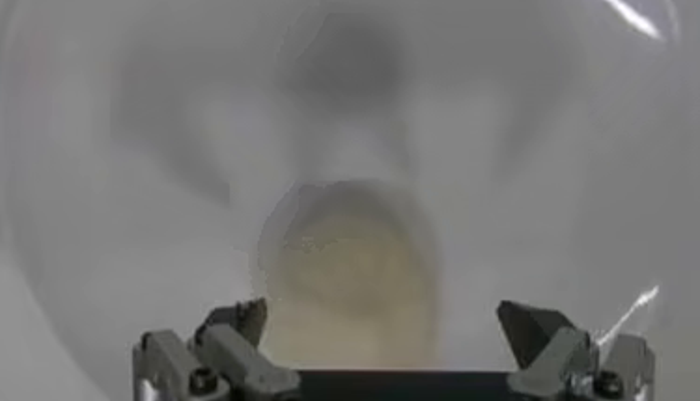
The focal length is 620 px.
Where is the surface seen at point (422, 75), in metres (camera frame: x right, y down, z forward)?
(0.035, -0.060, 0.295)

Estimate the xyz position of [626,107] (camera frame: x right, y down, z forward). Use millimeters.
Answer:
(142, -48, 313)

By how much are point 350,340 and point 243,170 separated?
0.094 meters

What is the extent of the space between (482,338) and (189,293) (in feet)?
0.474

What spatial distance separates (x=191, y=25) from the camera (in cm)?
27.2

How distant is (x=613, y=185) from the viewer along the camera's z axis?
31.7cm

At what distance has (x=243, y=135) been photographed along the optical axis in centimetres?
28.4

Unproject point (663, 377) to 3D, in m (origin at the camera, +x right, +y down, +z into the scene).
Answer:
(0.169, 0.095, 0.334)

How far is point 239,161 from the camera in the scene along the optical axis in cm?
28.4

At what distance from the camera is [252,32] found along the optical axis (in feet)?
0.915

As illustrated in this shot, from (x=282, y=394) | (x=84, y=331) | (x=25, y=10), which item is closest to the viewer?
(x=282, y=394)

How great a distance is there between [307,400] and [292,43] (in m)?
0.175

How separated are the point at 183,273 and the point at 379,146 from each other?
0.355ft

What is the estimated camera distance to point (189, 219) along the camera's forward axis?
0.930ft

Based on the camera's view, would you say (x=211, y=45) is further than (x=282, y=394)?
Yes

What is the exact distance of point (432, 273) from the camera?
304mm

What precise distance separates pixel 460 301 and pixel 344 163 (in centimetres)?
9.0

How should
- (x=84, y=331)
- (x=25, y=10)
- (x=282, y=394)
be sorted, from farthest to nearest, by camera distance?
1. (x=84, y=331)
2. (x=25, y=10)
3. (x=282, y=394)

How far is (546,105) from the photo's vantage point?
0.306m

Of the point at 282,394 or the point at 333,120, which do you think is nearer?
the point at 282,394

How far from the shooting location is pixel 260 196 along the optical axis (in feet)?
0.943

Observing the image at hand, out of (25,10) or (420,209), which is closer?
(25,10)

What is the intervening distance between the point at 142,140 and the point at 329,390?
16.0cm
